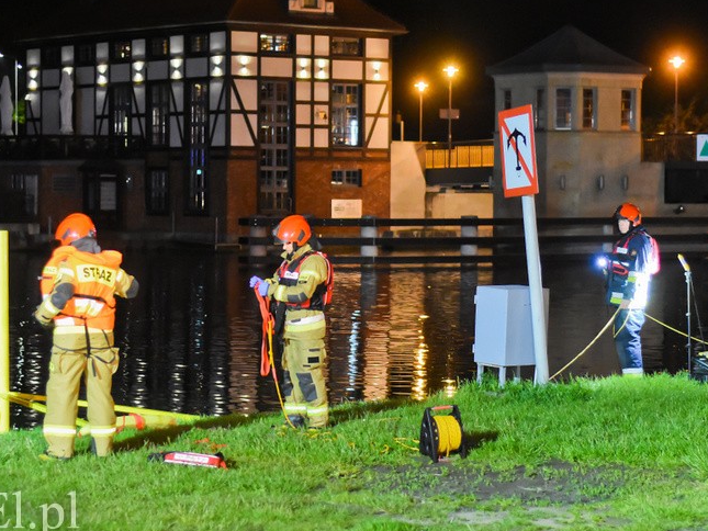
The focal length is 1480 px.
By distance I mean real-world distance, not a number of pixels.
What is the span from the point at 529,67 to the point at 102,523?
37.3 meters

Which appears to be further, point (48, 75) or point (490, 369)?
point (48, 75)

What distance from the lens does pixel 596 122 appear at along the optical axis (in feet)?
147

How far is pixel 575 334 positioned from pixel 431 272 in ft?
43.6

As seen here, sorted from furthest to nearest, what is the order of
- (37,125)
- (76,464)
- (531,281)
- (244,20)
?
1. (37,125)
2. (244,20)
3. (531,281)
4. (76,464)

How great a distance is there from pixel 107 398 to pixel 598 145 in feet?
117

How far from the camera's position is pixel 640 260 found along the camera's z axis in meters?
15.3

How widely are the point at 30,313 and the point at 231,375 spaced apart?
26.8ft

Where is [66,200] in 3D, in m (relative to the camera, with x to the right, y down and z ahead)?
(-10.40, -2.36, 53.33)

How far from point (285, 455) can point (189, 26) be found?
135 ft

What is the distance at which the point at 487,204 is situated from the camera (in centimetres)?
5543

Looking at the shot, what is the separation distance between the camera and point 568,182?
147 ft

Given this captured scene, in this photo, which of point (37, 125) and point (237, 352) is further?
point (37, 125)

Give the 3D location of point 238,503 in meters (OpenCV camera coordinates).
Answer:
(-0.69, 1.42, 8.88)

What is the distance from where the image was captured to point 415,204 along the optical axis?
178 ft

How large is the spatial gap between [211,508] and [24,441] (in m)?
3.00

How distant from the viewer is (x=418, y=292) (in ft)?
94.5

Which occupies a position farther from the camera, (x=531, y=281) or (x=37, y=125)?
(x=37, y=125)

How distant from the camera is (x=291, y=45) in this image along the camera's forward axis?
50506 mm

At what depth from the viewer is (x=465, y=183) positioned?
53060 mm

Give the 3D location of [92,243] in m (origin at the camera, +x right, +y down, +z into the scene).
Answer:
(-1.91, -0.16, 10.82)

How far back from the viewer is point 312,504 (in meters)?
8.98

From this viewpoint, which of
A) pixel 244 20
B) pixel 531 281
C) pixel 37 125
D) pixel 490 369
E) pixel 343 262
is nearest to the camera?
pixel 531 281
